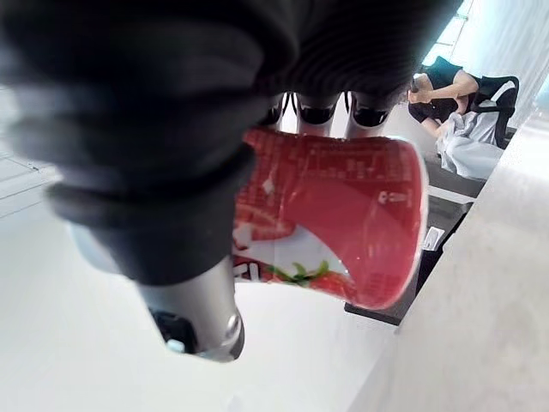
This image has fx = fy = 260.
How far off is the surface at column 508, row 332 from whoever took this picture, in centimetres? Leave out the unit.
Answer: 29
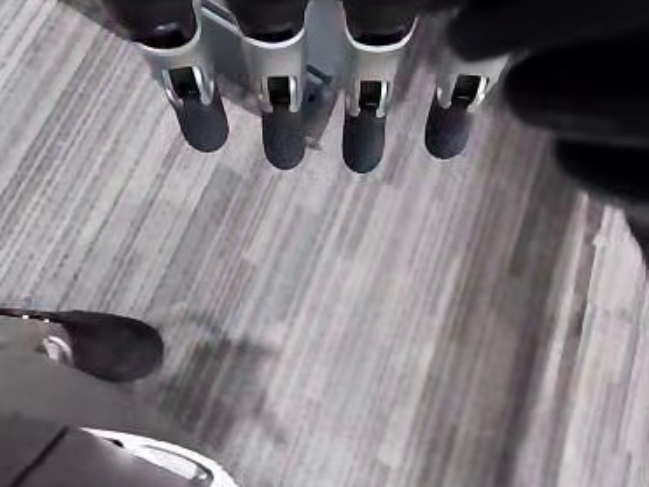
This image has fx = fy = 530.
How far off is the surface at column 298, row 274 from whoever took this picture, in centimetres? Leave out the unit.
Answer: 62
